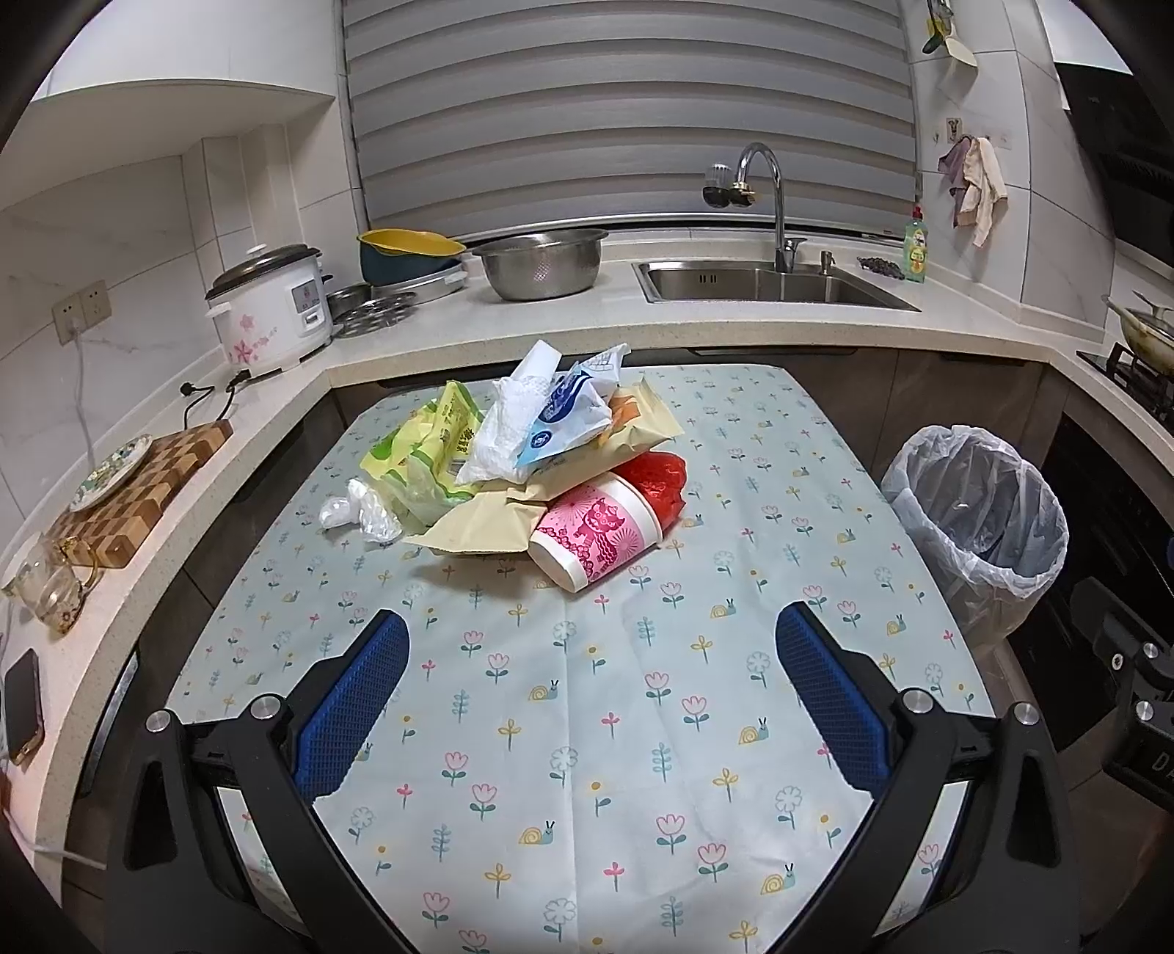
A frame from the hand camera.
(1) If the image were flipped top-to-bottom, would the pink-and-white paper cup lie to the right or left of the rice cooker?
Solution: Right.
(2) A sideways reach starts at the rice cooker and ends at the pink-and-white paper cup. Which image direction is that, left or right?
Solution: Right.
